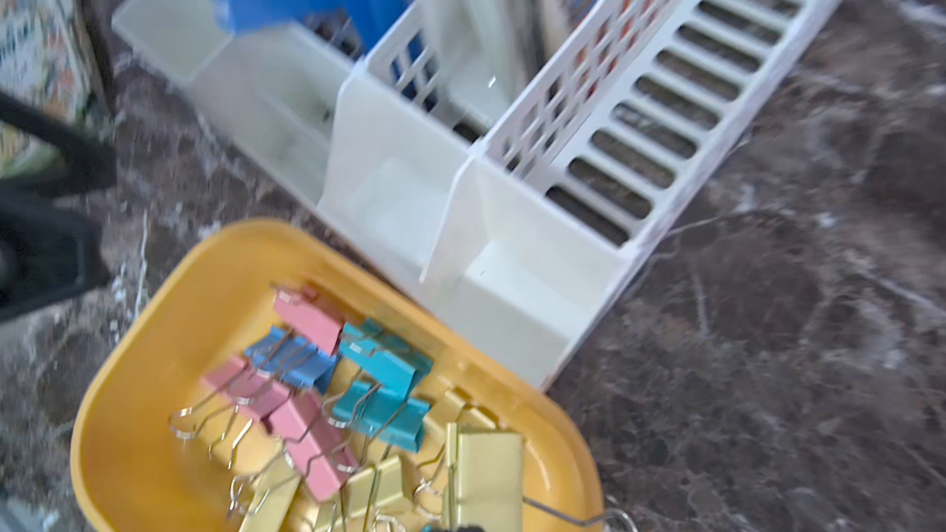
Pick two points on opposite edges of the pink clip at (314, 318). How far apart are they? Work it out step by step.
Real size ≈ 5.0 cm
Edges: (276, 289), (340, 337)
Size in pixels = √((340 - 276)² + (337 - 289)²) = 80 px
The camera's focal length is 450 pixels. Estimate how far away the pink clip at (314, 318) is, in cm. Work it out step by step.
Depth = focal length × real size / size in pixels = 450 × 5.0 / 80 = 28.1 cm
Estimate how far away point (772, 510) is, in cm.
22.4
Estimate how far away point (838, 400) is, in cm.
23.2
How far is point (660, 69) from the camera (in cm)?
29.6
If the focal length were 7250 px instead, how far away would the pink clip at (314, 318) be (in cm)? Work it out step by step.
Depth = focal length × real size / size in pixels = 7250 × 5.0 / 80 = 453.1 cm
